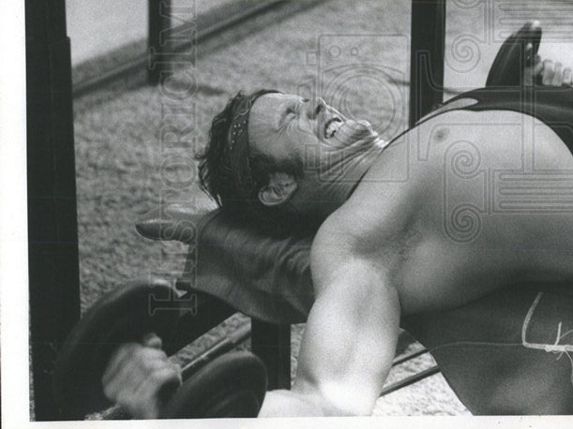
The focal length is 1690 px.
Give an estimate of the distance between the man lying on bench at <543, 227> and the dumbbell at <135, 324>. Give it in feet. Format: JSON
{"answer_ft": 2.3}
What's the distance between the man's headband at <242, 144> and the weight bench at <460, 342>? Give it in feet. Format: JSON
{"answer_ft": 1.6}
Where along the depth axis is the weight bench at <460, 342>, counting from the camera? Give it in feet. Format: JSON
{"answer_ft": 9.2}
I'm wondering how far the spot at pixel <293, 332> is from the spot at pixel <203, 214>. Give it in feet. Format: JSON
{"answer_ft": 0.8}
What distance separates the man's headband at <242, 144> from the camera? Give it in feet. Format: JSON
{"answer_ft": 9.3}
